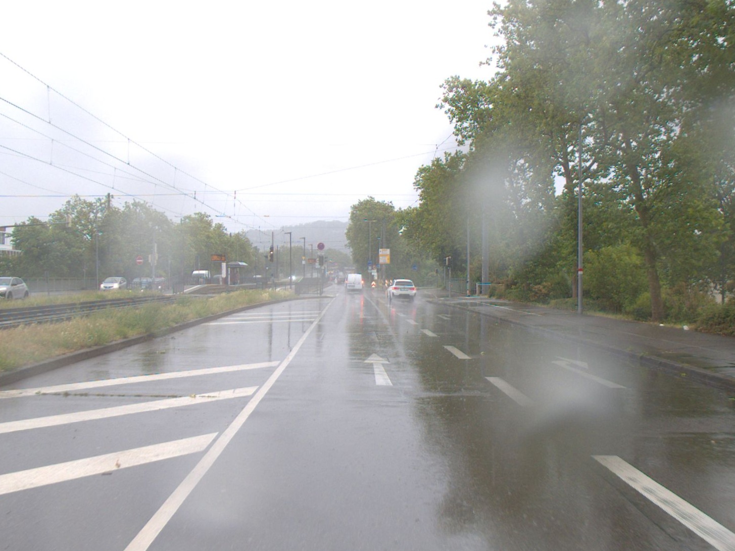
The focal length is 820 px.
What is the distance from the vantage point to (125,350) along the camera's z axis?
1611cm

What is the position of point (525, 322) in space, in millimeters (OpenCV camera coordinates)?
(5354, 1514, 27610)

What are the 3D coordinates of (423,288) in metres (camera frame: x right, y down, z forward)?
(3.74, 0.85, 54.33)

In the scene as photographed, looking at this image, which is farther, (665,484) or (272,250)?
(272,250)

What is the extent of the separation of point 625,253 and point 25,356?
25564 mm

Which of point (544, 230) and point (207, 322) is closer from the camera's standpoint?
point (207, 322)

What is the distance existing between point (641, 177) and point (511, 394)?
59.5 ft

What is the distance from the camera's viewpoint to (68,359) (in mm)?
13512

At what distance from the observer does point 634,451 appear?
292 inches

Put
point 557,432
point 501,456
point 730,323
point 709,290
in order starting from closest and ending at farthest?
point 501,456 < point 557,432 < point 730,323 < point 709,290

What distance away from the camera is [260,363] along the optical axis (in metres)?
14.2

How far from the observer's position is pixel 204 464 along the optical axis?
6706 mm

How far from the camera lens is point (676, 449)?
24.8 feet

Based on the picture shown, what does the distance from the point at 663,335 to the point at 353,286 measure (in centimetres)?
5712

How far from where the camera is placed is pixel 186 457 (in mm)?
6942

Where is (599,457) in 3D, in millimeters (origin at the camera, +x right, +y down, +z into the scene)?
(2081, 1556, 7286)

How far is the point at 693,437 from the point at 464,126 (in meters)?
40.7

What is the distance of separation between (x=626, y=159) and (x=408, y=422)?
20.0m

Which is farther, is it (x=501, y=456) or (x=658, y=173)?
(x=658, y=173)

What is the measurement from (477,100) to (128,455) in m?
41.7

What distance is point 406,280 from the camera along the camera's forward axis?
180 feet

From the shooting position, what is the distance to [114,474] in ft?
20.7

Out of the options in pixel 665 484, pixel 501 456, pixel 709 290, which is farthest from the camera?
pixel 709 290
